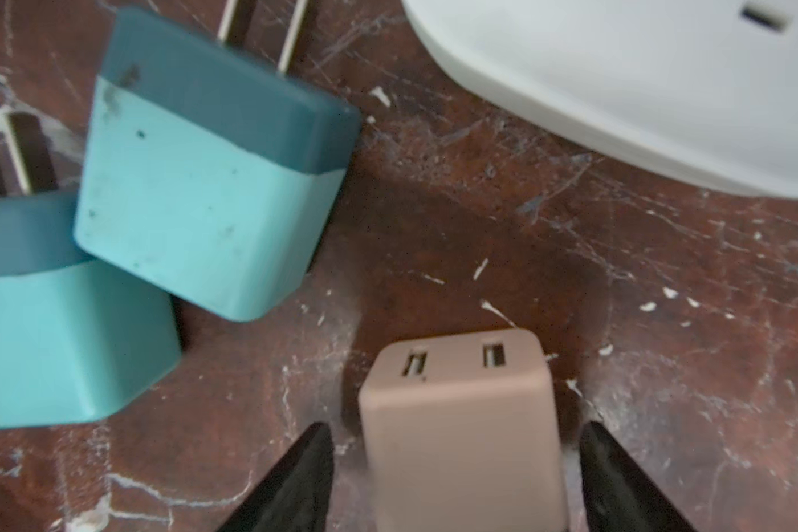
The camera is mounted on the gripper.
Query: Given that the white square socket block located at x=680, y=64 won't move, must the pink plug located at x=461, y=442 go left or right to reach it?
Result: right
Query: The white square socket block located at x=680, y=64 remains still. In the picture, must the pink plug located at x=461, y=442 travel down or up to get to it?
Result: up
